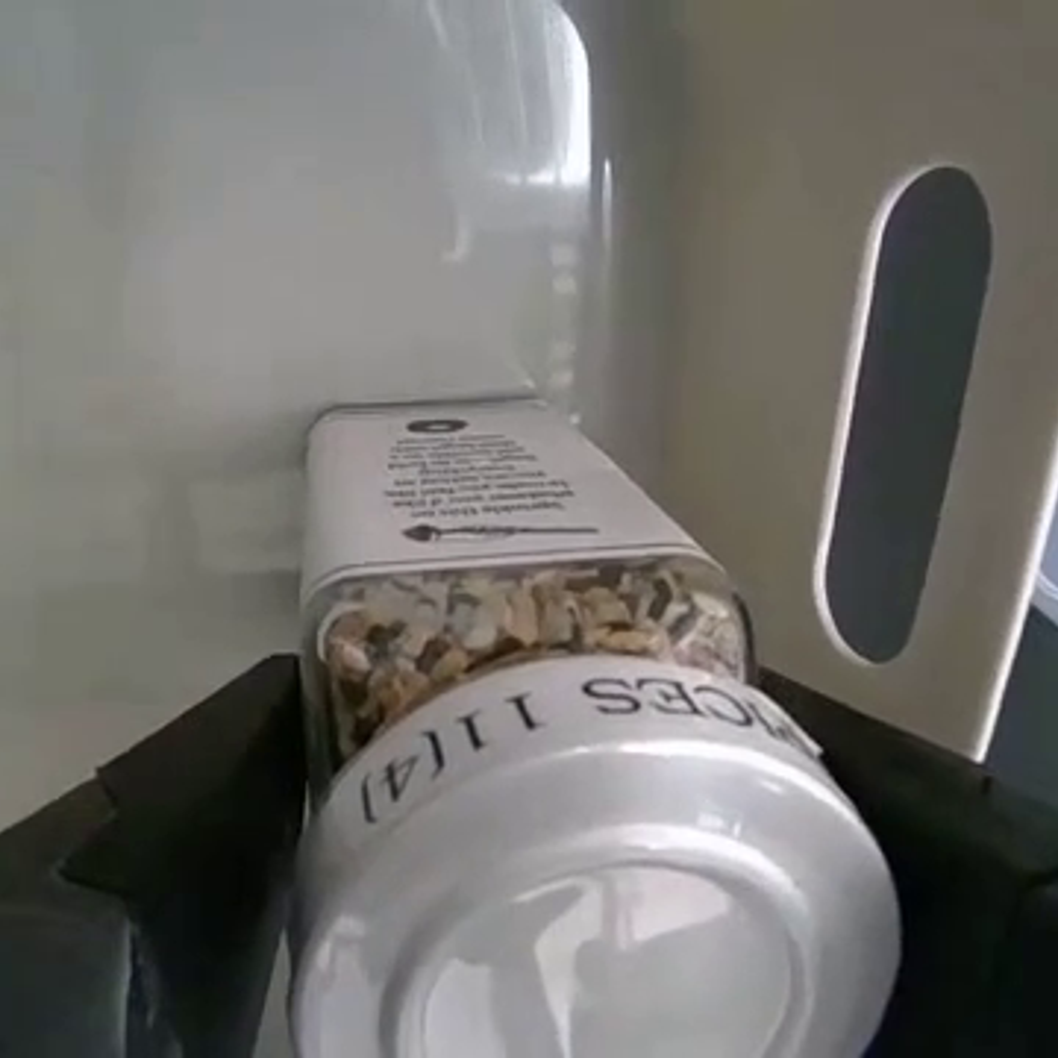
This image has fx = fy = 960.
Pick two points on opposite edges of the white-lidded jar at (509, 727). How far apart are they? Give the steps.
Real size ≈ 4.3 cm
Opposite edges: (307, 727), (800, 727)
Apparent size = 800 - 307 = 493 px
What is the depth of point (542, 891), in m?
0.067
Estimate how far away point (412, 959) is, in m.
0.069
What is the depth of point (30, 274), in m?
0.141
